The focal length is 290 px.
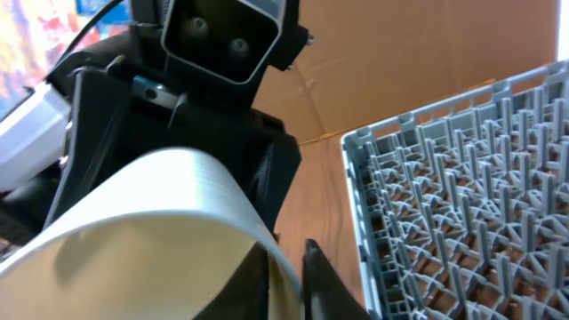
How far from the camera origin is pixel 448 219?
1.560 ft

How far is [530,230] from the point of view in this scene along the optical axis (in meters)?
0.377

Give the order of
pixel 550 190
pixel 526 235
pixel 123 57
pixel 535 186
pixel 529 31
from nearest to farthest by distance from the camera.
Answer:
pixel 123 57 → pixel 526 235 → pixel 550 190 → pixel 535 186 → pixel 529 31

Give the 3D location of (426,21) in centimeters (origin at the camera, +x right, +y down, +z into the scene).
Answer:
(35.1, -33.3, 69.6)

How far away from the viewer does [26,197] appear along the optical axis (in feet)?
1.050

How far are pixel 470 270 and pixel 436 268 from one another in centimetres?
4.5

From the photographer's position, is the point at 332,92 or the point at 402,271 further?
the point at 332,92

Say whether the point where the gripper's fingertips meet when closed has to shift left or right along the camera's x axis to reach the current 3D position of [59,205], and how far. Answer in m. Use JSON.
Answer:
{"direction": "left", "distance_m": 0.074}

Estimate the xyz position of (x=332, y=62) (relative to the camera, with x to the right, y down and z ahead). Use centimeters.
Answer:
(13.5, -25.8, 77.3)

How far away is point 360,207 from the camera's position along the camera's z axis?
522mm

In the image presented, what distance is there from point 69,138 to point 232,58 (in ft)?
0.242

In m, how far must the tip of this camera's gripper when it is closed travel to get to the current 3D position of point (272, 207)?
0.043

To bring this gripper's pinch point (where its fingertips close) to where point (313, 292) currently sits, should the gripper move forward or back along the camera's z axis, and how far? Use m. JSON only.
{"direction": "back", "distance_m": 0.032}

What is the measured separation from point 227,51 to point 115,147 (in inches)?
2.48

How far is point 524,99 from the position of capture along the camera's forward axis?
0.589 metres

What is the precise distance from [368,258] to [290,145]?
1.073 feet

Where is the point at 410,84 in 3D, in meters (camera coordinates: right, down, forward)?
(0.350, -0.204, 0.783)

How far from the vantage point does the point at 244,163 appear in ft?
0.531

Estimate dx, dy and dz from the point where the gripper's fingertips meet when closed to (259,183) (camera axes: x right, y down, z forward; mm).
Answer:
(-11, -22, 54)

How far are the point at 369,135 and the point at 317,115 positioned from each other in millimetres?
235

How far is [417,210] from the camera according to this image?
0.525 m

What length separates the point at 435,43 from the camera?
2.359 ft

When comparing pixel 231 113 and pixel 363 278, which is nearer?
pixel 231 113

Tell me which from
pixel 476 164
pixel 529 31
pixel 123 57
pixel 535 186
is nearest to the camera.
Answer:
pixel 123 57

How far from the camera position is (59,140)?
25.6cm

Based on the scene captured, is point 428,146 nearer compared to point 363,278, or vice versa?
point 363,278

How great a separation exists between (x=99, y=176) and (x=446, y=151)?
0.661 m
